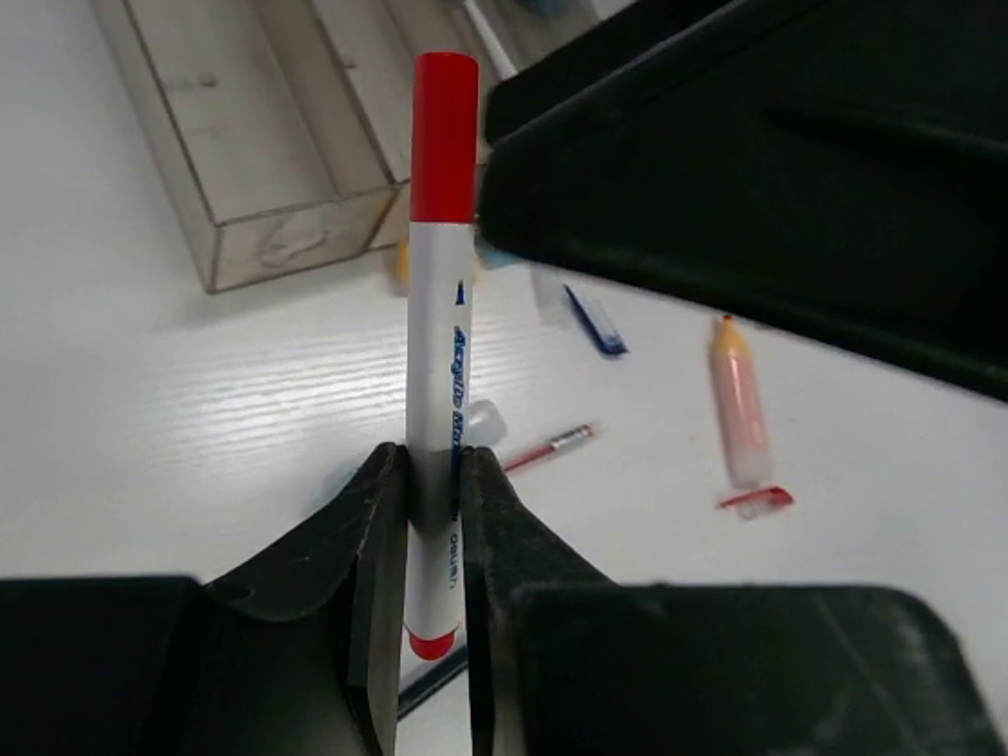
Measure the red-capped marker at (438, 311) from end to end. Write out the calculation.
True size ≈ 12.1 cm
Endpoints: (429, 659), (446, 53)
Size in pixels = sqrt((446 - 429)^2 + (659 - 53)^2) = 606 px
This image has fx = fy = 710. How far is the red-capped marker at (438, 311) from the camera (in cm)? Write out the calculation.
Distance = focal length * true size / size in pixels = 710 * 12.1 / 606 = 14.2 cm
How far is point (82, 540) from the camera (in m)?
0.270
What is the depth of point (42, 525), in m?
0.266
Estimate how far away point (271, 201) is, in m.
0.345
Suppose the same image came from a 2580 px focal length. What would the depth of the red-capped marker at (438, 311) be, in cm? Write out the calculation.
Distance = focal length * true size / size in pixels = 2580 * 12.1 / 606 = 51.5 cm
